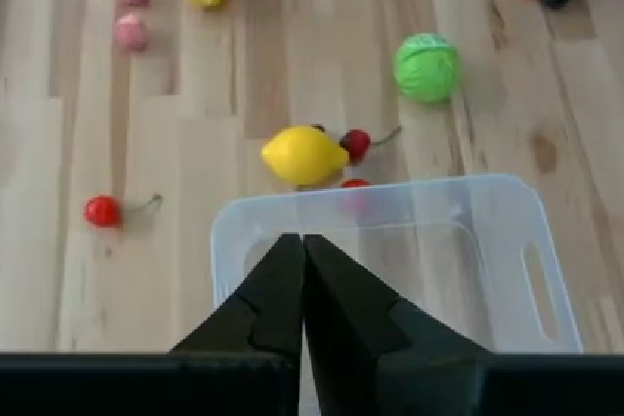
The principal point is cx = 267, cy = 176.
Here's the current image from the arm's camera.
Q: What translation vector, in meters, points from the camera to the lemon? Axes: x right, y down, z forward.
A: 0.026, -0.014, 0.337
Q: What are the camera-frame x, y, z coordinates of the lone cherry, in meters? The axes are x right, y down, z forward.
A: -0.120, 0.025, 0.349
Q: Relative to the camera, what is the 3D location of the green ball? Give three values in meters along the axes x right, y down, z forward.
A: 0.119, -0.082, 0.355
